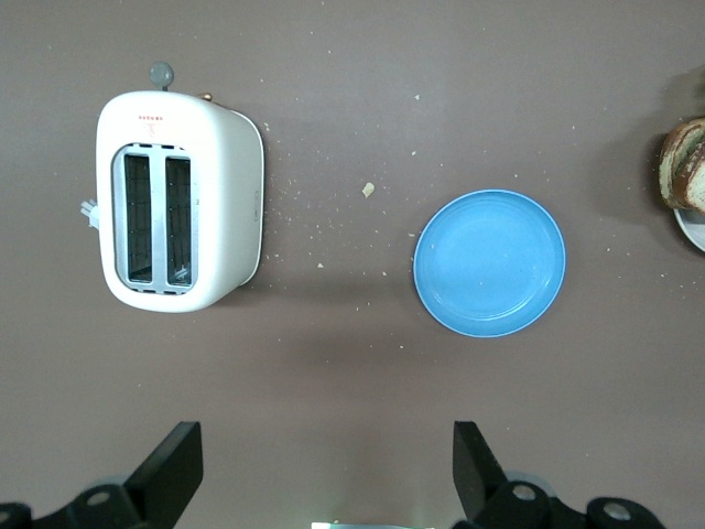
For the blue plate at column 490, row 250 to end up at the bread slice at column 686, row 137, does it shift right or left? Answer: right
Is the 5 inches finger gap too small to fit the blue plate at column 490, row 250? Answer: yes
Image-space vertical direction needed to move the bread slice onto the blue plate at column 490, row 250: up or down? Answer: down
